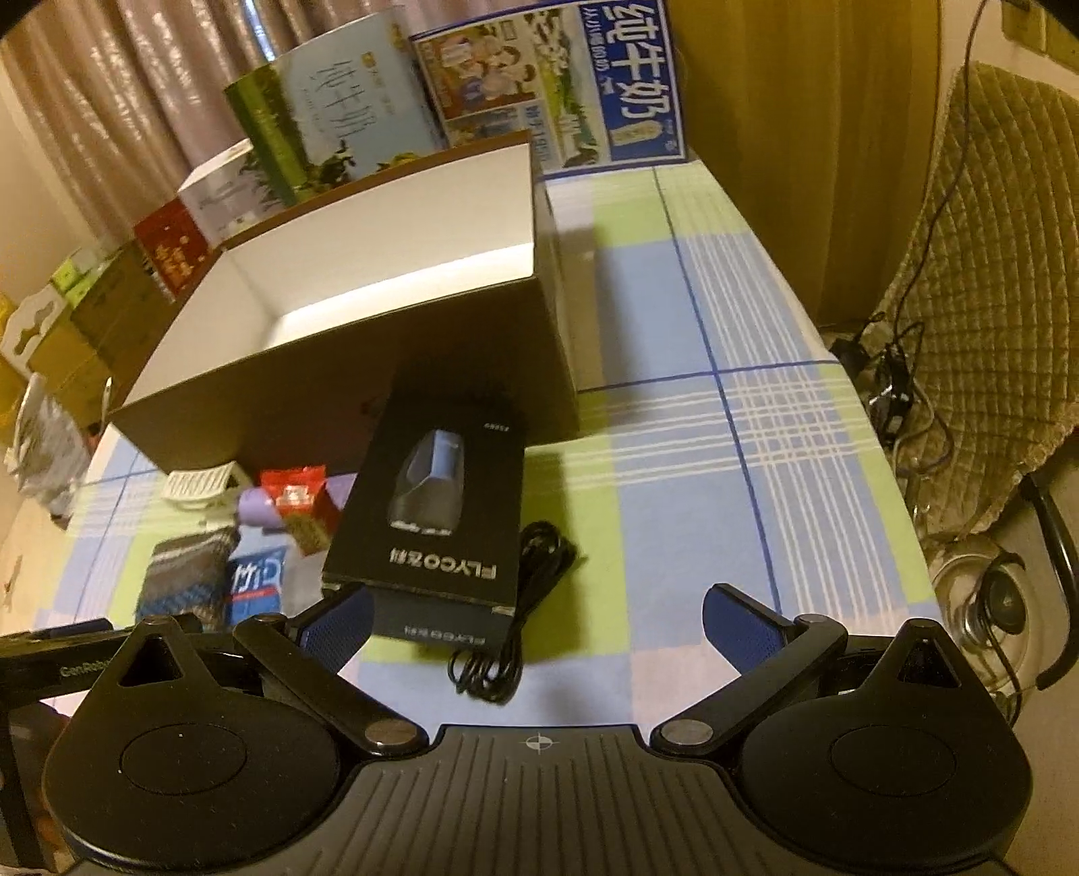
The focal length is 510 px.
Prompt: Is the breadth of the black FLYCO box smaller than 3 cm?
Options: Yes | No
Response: No

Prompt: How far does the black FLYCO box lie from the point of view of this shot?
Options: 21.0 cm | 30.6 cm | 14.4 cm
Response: 21.0 cm

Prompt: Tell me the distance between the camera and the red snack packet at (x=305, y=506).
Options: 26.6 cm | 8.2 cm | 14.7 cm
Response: 26.6 cm

